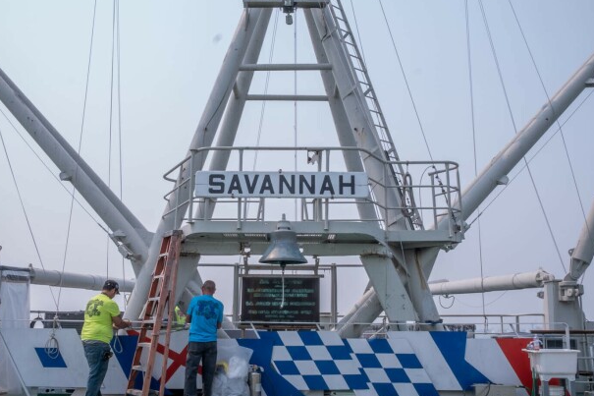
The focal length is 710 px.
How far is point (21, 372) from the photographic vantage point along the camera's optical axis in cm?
1204

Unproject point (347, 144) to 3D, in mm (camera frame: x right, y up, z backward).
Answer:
(1287, 1359, -18284)

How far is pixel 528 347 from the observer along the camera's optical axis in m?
11.4

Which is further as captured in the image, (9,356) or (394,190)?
(394,190)

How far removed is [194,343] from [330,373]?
7.76 ft

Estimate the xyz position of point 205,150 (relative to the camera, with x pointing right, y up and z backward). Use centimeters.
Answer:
(-178, 92, -1383)

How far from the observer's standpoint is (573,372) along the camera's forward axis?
35.9 feet

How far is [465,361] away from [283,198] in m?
4.23

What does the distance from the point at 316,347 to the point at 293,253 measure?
1619mm

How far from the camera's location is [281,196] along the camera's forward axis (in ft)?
41.6

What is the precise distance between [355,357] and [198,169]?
5162 millimetres

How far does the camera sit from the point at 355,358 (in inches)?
460

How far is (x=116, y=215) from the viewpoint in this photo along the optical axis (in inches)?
670

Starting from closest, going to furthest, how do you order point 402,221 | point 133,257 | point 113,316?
point 113,316 → point 402,221 → point 133,257

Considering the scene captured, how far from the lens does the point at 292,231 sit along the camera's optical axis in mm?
12228

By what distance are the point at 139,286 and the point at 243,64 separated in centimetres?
581

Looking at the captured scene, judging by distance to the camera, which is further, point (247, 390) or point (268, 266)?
point (268, 266)

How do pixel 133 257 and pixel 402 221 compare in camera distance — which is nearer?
pixel 402 221

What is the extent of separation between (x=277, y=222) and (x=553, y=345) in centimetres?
639

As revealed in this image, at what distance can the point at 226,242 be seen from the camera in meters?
13.3

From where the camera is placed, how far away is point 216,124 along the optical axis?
15.5 metres

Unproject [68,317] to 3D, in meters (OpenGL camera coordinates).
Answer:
(-6.18, -3.24, -18.97)

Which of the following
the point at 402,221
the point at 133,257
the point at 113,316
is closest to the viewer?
the point at 113,316
